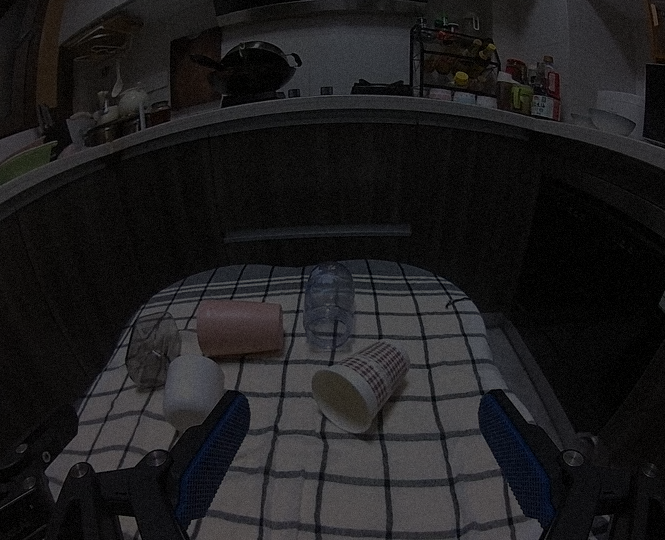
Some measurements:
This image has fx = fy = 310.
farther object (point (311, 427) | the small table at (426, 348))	The small table at (426, 348).
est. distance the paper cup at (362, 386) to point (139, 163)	98.2 centimetres.
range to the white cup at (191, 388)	26.3 centimetres.
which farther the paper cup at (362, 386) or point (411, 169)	Point (411, 169).
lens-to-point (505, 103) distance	90.2 centimetres.
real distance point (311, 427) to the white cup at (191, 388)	12.7 centimetres.
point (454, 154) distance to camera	79.8 centimetres.
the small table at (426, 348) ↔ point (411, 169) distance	60.8 centimetres.
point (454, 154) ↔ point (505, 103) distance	42.4 centimetres.
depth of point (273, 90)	96.3 centimetres.
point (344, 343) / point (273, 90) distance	96.3 centimetres.
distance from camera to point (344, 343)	39.0 centimetres.
